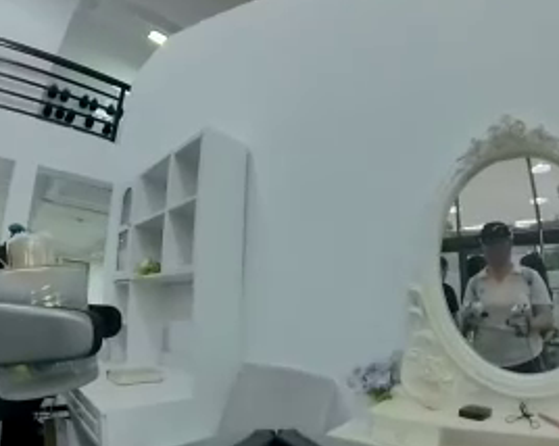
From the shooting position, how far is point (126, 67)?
4.03 m

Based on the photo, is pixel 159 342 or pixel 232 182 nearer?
pixel 232 182

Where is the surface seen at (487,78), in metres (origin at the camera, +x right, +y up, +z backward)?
(0.610, 0.452, -0.838)

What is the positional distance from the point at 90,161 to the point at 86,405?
2.86 metres

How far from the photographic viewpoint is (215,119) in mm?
1867

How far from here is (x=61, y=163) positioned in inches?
113.75

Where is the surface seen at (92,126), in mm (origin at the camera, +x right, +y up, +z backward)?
(-2204, 1228, -3472)

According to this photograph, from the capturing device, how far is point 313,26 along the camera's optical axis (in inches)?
56.83

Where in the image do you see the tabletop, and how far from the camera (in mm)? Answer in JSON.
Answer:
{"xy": [541, 424], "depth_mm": 486}

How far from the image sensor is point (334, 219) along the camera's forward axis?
1.12m

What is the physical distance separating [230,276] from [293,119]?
2.413 feet

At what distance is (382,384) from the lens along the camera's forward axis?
784 millimetres

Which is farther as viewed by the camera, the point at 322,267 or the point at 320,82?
the point at 320,82

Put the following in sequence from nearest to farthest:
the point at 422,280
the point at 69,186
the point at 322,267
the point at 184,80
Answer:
the point at 422,280 < the point at 322,267 < the point at 184,80 < the point at 69,186

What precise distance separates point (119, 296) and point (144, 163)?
120.6 cm

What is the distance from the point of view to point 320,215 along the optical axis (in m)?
1.17

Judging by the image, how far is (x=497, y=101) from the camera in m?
0.80

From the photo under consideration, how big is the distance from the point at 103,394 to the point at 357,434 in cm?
95.2
